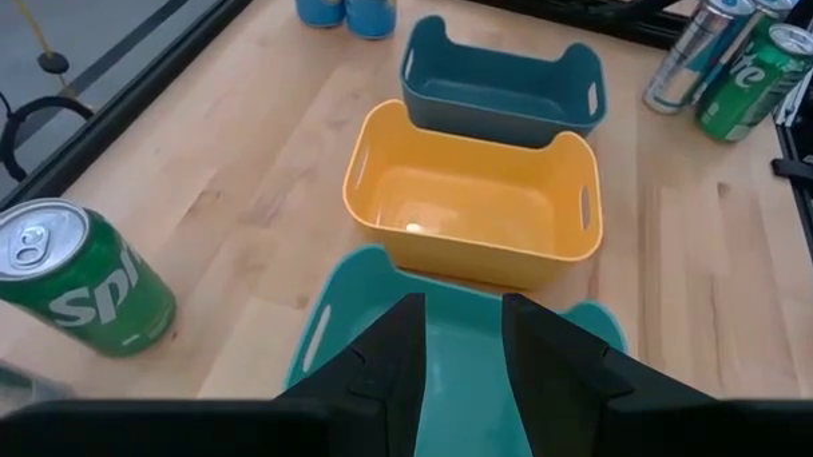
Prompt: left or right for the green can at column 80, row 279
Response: Left

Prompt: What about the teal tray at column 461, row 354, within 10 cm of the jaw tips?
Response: No

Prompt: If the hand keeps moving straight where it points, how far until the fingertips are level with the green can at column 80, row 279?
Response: Around 12.6 cm

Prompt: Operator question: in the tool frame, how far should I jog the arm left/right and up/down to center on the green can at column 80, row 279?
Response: Left: 21.2 cm and down: 5.2 cm

